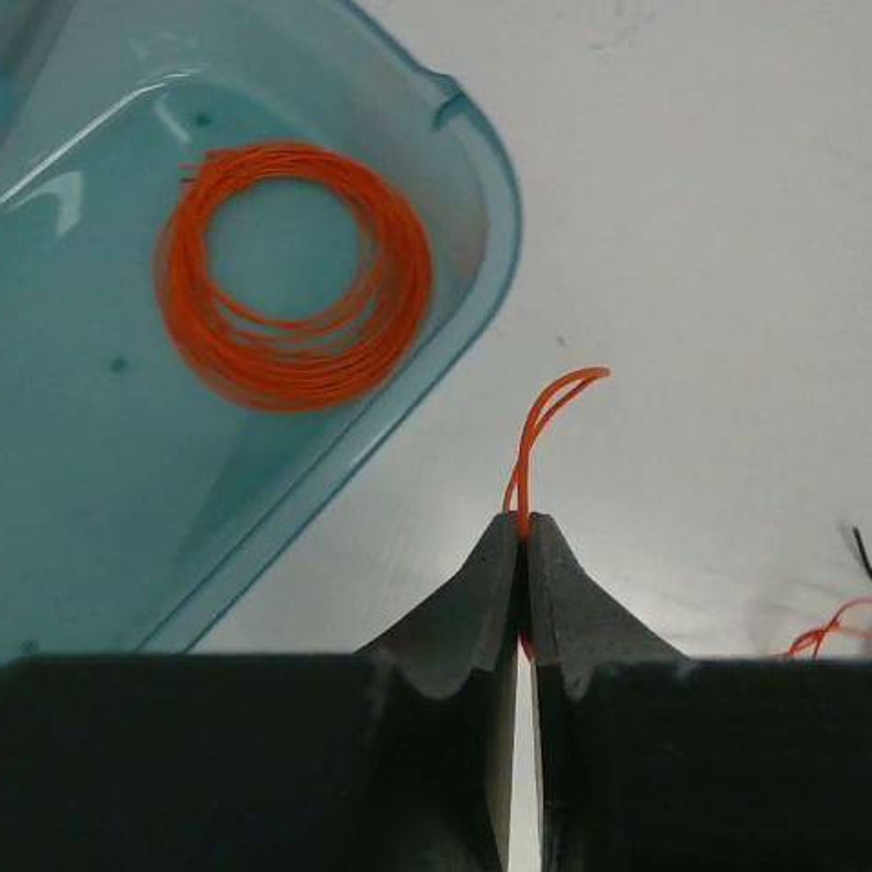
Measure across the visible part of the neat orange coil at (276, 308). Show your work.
Physical span ≈ 13.2 cm
Edges: (234, 398), (349, 159)
Span in the image = √((349 − 234)² + (398 − 159)²) = 265 px
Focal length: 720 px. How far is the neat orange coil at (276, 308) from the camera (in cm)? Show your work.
Depth = focal length × physical span / span in the image = 720 × 13.2 / 265 = 35.9 cm
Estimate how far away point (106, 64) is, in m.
0.34
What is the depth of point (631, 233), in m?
0.39
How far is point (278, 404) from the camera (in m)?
0.34
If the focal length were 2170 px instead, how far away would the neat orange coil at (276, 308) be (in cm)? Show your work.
Depth = focal length × physical span / span in the image = 2170 × 13.2 / 265 = 108.1 cm
